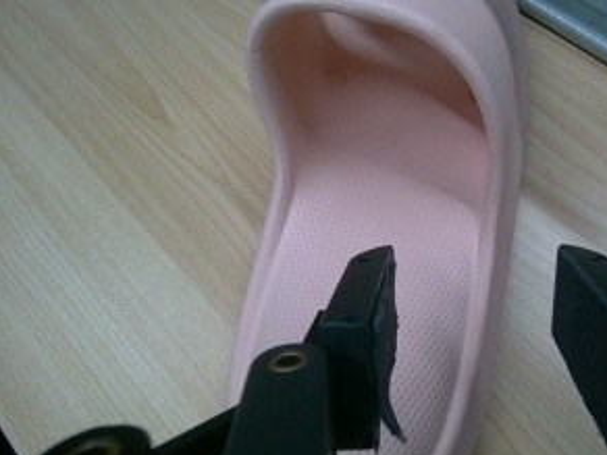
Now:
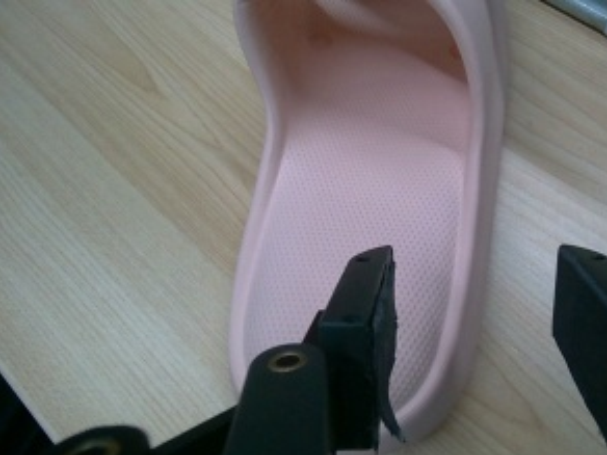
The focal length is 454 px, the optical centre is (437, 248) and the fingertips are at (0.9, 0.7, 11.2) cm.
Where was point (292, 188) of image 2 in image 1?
[300, 237]
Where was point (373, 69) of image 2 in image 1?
[387, 109]
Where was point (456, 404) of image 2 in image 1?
out of view
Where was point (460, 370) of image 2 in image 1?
[471, 430]
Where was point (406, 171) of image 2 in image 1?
[418, 223]
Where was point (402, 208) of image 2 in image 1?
[413, 263]
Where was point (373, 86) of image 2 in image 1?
[387, 127]
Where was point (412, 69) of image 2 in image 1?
[428, 112]
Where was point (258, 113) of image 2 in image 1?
[271, 151]
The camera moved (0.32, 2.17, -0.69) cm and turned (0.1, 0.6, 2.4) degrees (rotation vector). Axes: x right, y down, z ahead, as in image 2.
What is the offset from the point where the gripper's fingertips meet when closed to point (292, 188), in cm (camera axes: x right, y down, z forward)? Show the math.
In image 1: (300, 237)
Lens distortion: small
Without the rotation = (300, 237) rotated by (-0.1, -0.6, -2.4) degrees = (294, 244)
Shift in y = 244 − 188 = 56 px
Pixels from centre = 244 − 248 = -4 px
Depth = (focal length × move down − pixels from centre × move ahead) ÷ shift = (454 × 2.17 − (-4) × (-0.69)) ÷ 56 = (985.18 − 2.76) ÷ 56 = 982.42 ÷ 56 = 17.5 cm
Right of the camera = (x − centre x) × depth ÷ focal length = (292 − 437) × 17.5 ÷ 454 = -5.6 cm
Down from the camera = (y − centre y) × depth ÷ focal length = (188 − 248) × 17.5 ÷ 454 = -2.3 cm
From the fingertips = (right, down, depth) − fingertips = (-5.6, -2.3, 17.5) − (0.9, 0.7, 11.2) = (-6.5, -3.0, 6.3) cm
Would closing now pinch that exact spot? no
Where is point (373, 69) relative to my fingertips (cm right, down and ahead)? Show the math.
In image 1: (387, 109)
Lens distortion: small
Without the rotation = (387, 109) rotated by (-0.1, -0.6, -2.4) degrees = (376, 112)
Shift in y = 112 − 69 = 43 px
Pixels from centre = 112 − 248 = -136 px
Depth = (focal length × move down − pixels from centre × move ahead) ÷ shift = (454 × 2.17 − (-136) × (-0.69)) ÷ 43 = (985.18 − 93.84) ÷ 43 = 891.34 ÷ 43 = 20.7 cm
Right of the camera = (x − centre x) × depth ÷ focal length = (373 − 437) × 20.7 ÷ 454 = -2.9 cm
Down from the camera = (y − centre y) × depth ÷ focal length = (69 − 248) × 20.7 ÷ 454 = -8.2 cm
From the fingertips = (right, down, depth) − fingertips = (-2.9, -8.2, 20.7) − (0.9, 0.7, 11.2) = (-3.8, -8.9, 9.5) cm
Would closing now pinch that exact spot? no
